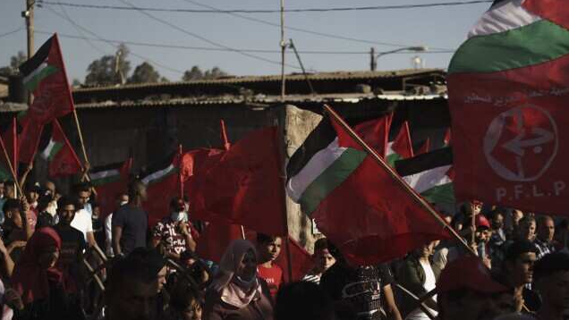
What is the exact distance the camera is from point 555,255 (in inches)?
233

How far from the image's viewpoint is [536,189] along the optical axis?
5494 mm

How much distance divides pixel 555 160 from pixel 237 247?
293cm

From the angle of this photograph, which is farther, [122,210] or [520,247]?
[122,210]

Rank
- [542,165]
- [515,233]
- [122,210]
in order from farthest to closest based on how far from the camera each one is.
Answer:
[515,233], [122,210], [542,165]

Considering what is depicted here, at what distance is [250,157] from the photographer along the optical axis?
954 centimetres

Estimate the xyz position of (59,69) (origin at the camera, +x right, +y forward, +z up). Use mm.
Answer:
(-2911, 14030, 1171)

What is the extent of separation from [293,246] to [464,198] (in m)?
4.20

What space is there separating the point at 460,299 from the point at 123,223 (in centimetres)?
832

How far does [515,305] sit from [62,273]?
3499mm

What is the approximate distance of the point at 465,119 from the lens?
226 inches

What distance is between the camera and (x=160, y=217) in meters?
14.8

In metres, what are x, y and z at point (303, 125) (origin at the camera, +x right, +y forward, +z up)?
(0.36, 19.31, 0.63)

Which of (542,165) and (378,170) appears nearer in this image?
(542,165)

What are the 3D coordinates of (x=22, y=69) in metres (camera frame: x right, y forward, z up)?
(-3.58, 14.88, 1.24)

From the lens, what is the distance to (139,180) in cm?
1425

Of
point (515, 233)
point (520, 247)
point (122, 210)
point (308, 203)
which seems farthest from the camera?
point (515, 233)

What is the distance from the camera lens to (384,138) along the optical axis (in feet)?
41.3

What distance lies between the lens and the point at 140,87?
36.0 m

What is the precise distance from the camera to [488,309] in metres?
4.61

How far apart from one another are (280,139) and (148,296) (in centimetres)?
515

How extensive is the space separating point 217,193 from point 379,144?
118 inches
